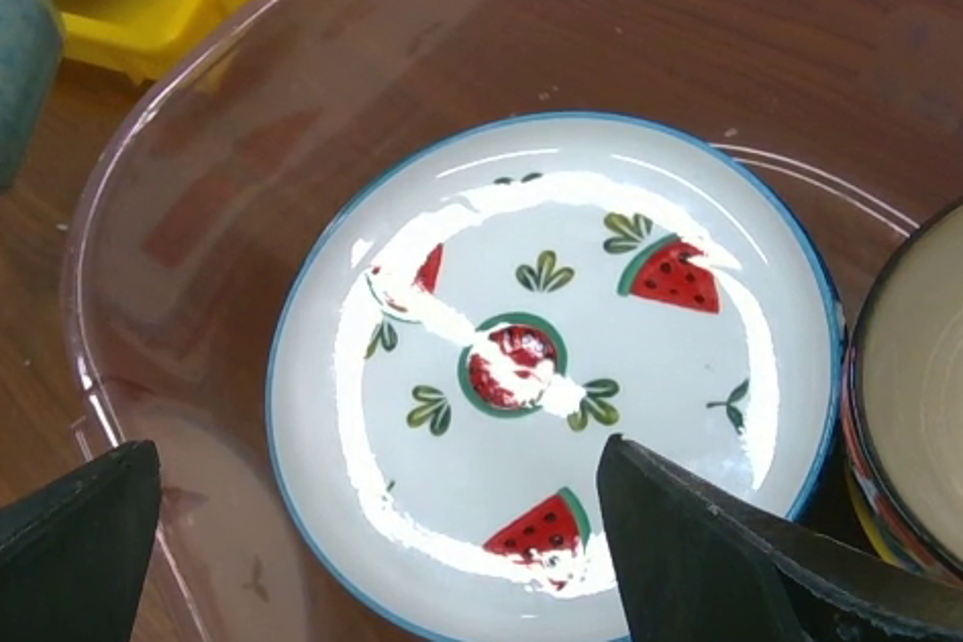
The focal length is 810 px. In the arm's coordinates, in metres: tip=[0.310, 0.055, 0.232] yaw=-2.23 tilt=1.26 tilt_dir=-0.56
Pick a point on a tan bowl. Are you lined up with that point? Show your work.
Tan bowl: at (931, 420)
Spot straight below the gripper: (505, 555)
Offset right in the image ≈ 0.128 m
Offset up in the image ≈ 0.028 m
Image right, in the arm's axes = (cos(yaw), sin(yaw)) = (cos(-2.23), sin(-2.23)) = (-0.612, -0.790)
Image up, in the arm's axes = (-sin(yaw), cos(yaw)) = (0.790, -0.612)
Move = offset right · image right + offset up · image up = 0.128 · (-0.612, -0.790) + 0.028 · (0.790, -0.612) = (-0.056, -0.118) m
Target = tip + move = (0.310, 0.055) + (-0.056, -0.118) = (0.254, -0.063) m
Length of the move = √((-0.056)² + (-0.118)²) = 0.131 m
Lined up (within 0.02 m)? 0.131 ≥ 0.02, so no
